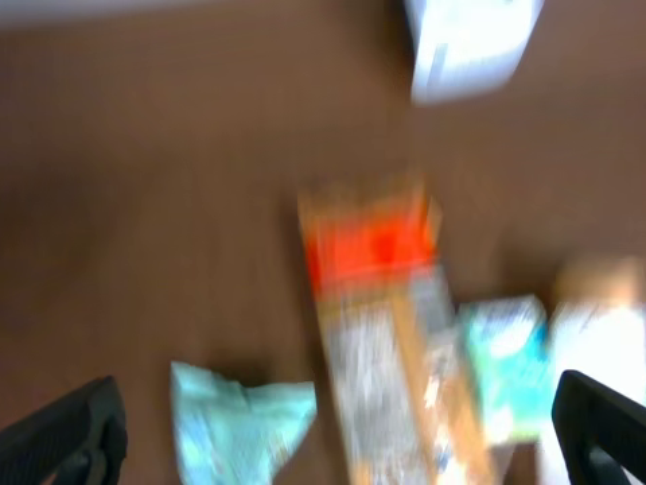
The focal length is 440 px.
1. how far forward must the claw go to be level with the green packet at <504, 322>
152 millimetres.
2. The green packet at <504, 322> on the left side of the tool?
No.
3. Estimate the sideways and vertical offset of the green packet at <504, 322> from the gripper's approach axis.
Right: 101 millimetres, down: 91 millimetres.
